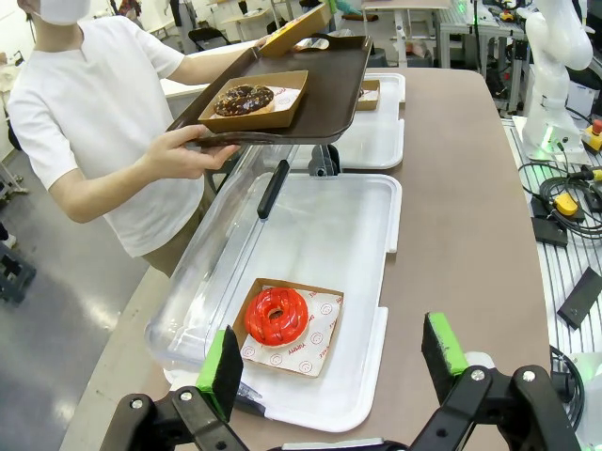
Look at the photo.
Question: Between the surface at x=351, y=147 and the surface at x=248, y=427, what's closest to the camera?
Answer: Should be the surface at x=248, y=427.

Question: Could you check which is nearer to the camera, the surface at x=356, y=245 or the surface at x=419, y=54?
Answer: The nearer one is the surface at x=356, y=245.

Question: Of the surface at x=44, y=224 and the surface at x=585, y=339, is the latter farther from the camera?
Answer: no

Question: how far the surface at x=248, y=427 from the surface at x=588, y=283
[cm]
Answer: Straight line: 70.6 cm.

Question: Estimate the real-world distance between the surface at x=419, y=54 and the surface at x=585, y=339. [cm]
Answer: They're about 232.5 cm apart.

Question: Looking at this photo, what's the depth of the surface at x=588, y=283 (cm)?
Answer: The camera is 52.9 cm from the surface at x=588, y=283.

